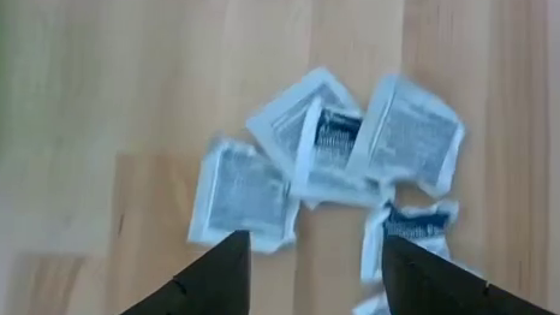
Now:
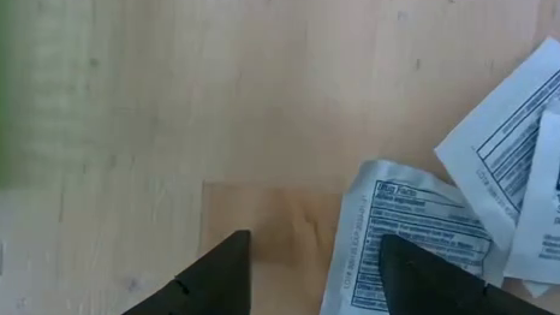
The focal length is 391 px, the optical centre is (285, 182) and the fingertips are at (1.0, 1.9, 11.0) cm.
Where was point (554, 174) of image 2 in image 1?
[313, 138]
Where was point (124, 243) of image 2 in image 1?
[64, 195]
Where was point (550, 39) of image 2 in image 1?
[321, 67]
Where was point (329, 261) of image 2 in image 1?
[195, 201]
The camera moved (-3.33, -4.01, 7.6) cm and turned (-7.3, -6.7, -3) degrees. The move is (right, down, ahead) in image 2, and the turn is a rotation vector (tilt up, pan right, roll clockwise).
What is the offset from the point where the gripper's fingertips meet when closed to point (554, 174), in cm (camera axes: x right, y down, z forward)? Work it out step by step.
In image 1: (313, 138)
Lens distortion: small
Corrected for the turn = (313, 138) rotated by (7.3, 6.7, 3) degrees = (364, 88)
Parallax in x = 364 - 554 = -190 px
Pixels from centre = 364 - 285 = 79 px
Depth = (focal length * move right - pixels from centre * move ahead) / parallax = (391 * (-3.33) - 79 * 7.6) / (-190) = (-1302.03 - 600.4) / (-190) = -1902.43 / (-190) = 10.0 cm
Right of the camera = (x - centre x) * depth / focal length = (554 - 285) * 10.0 / 391 = 6.9 cm
Down from the camera = (y - centre y) * depth / focal length = (174 - 182) * 10.0 / 391 = -0.2 cm
Offset = (right, down, depth) - fingertips = (6.9, -0.2, 10.0) - (1.0, 1.9, 11.0) = (5.9, -2.1, -1.0) cm
Is that point where the fingertips would close? no
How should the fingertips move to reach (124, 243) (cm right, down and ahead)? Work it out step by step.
In image 1: (64, 195)
Lens distortion: small
Corrected for the turn = (64, 195) rotated by (7.3, 6.7, 3) degrees = (121, 136)
Parallax in y = 136 - 243 = -107 px
Pixels from centre = 136 - 182 = -46 px
Depth = (focal length * move down - pixels from centre * move ahead) / parallax = (391 * (-4.01) - (-46) * 7.6) / (-107) = (-1567.91 - (-349.6)) / (-107) = -1218.31 / (-107) = 11.4 cm
Right of the camera = (x - centre x) * depth / focal length = (124 - 285) * 11.4 / 391 = -4.7 cm
Down from the camera = (y - centre y) * depth / focal length = (243 - 182) * 11.4 / 391 = 1.8 cm
Offset = (right, down, depth) - fingertips = (-4.7, 1.8, 11.4) - (1.0, 1.9, 11.0) = (-5.7, -0.1, 0.4) cm
Is that point where the fingertips would close? no
